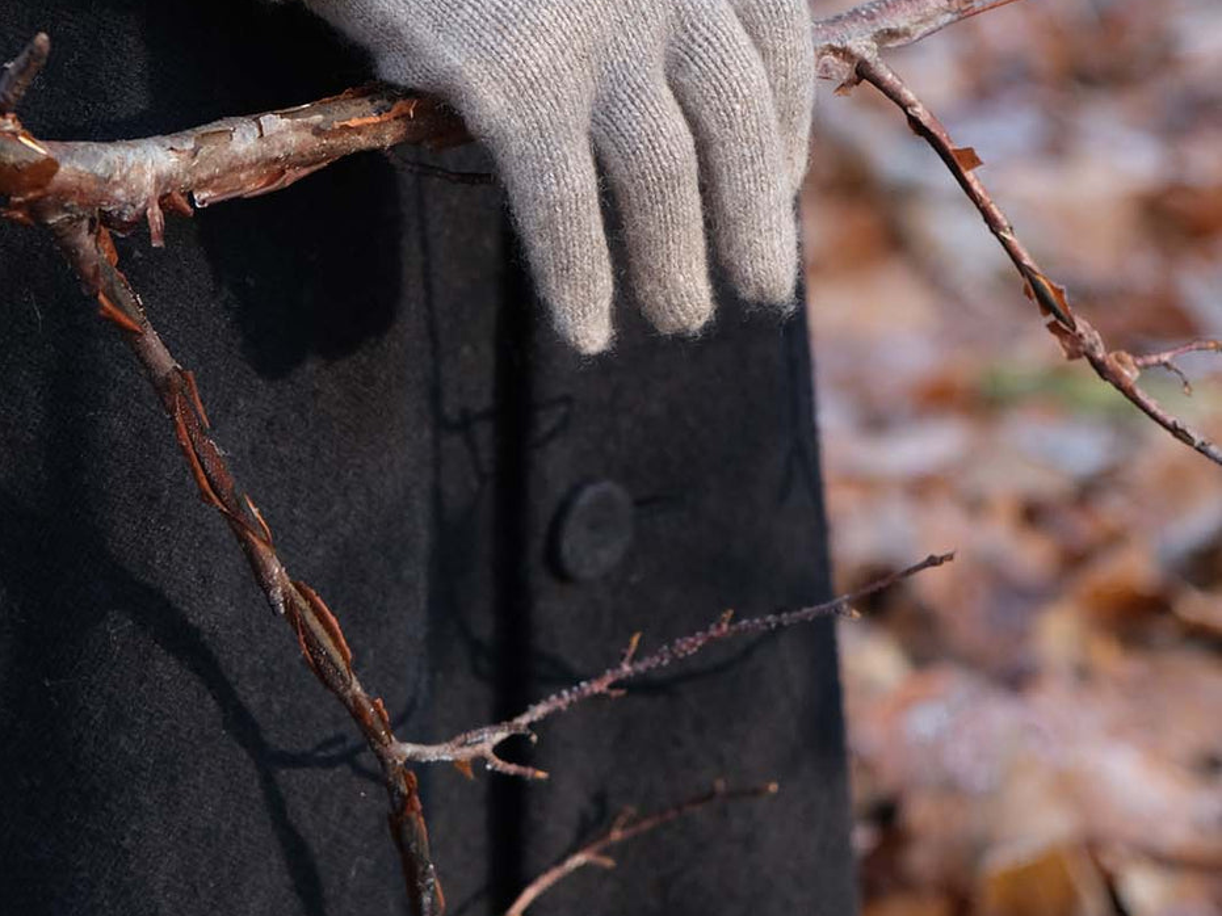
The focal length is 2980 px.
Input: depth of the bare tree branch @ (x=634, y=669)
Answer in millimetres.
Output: ~804 millimetres
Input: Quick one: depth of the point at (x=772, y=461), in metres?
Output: ~0.928 metres
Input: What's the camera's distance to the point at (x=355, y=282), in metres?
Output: ~0.794 metres
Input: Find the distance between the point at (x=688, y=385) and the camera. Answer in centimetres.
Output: ~89.6 centimetres
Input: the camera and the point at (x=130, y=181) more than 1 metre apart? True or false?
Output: false
